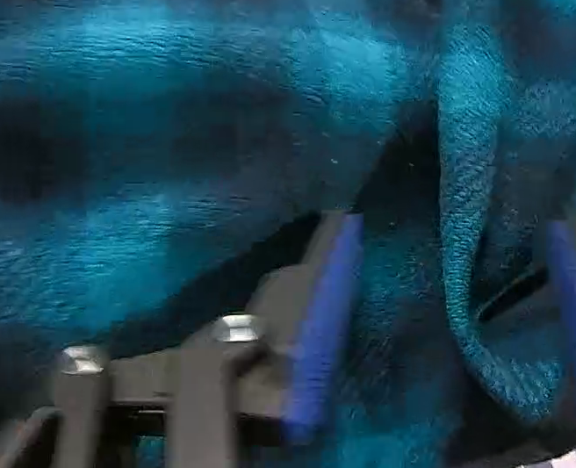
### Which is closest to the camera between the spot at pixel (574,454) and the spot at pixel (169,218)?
The spot at pixel (169,218)

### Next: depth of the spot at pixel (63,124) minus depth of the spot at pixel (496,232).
-0.032 metres

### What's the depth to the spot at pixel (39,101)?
0.111 metres

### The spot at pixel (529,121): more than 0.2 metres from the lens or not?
No

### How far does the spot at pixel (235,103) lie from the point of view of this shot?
0.121 metres

